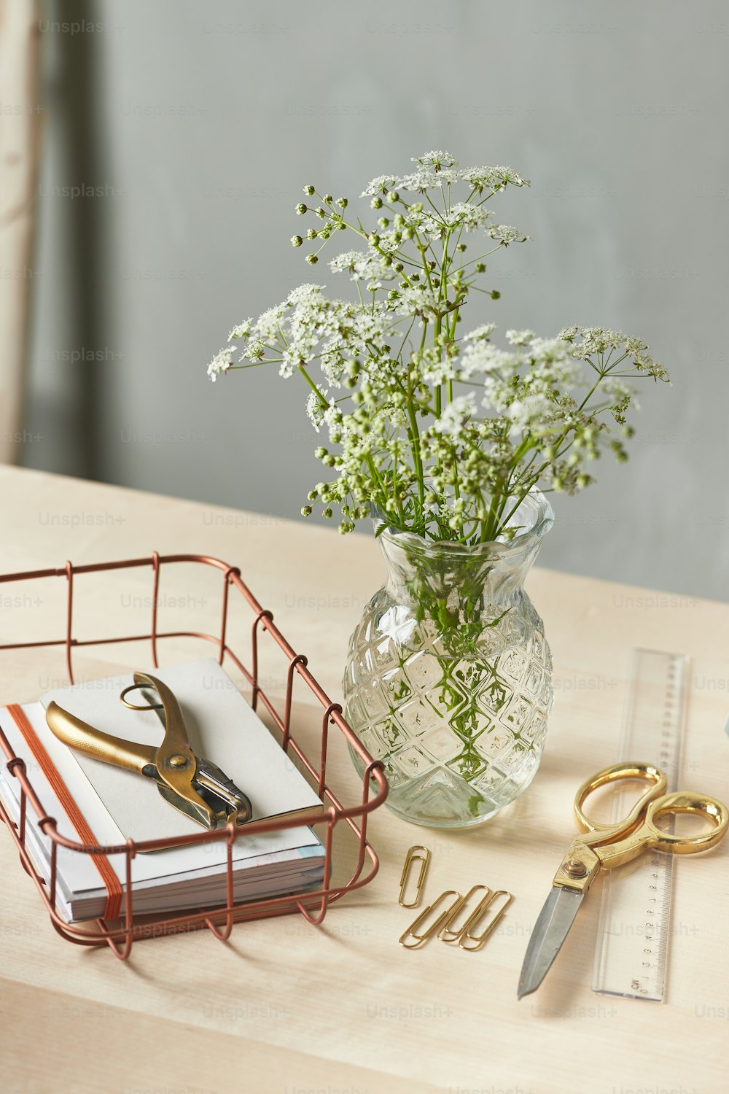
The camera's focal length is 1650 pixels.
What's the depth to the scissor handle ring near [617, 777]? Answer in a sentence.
Along the camera's viewing axis, the scissor handle ring near [617, 777] is 907 millimetres out.
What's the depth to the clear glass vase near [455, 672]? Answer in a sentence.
Along the camera's viewing axis, the clear glass vase near [455, 672] is 826 millimetres out.
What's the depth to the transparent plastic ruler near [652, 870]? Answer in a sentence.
Along the camera's viewing axis, the transparent plastic ruler near [652, 870] is 851 millimetres out.
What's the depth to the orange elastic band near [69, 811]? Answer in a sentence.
Along the camera's viewing axis, the orange elastic band near [69, 811] is 803 millimetres out.
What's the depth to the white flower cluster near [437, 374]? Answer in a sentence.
Along the camera's viewing axis, the white flower cluster near [437, 374] is 731 millimetres out.
